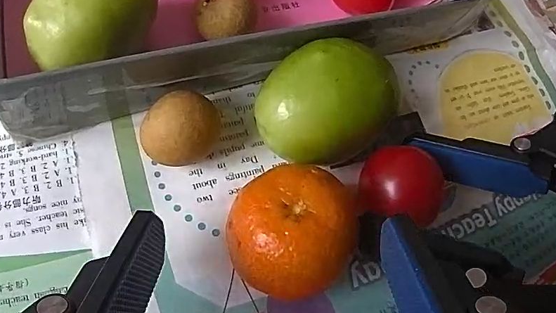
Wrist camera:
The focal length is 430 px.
Question: Suppose the tomato @ [400, 180] leans over sideways onto the green fruit @ [95, 12]. Which side of the tomato @ [400, 180] should be propped, right or left, camera's view?
Answer: Left.

Question: In the camera image, the green fruit @ [95, 12] is present on which side of the tomato @ [400, 180]: right or left?
Answer: Left.

Question: Suppose the image is cut in two down the middle and only the left piece is saved. Is the brown fruit @ [181, 126] in the saved piece?
Answer: Yes.

Question: If a horizontal line swept up the image from its bottom edge, which would it touch first, the brown fruit @ [181, 126] or the green fruit @ [95, 12]?
Answer: The brown fruit.

